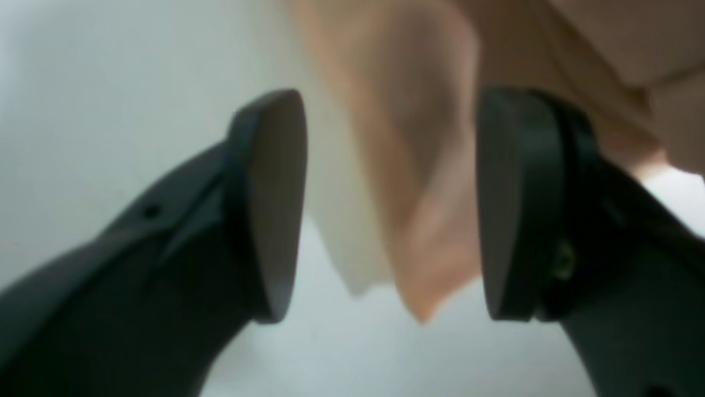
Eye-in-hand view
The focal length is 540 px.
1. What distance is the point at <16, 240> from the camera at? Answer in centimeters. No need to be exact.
About 16cm
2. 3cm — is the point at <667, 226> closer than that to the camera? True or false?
False
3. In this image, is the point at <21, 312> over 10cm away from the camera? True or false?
False
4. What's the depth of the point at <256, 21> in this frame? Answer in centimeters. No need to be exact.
About 17cm
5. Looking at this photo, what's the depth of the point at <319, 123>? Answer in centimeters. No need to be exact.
About 17cm
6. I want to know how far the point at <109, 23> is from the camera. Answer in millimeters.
About 164mm
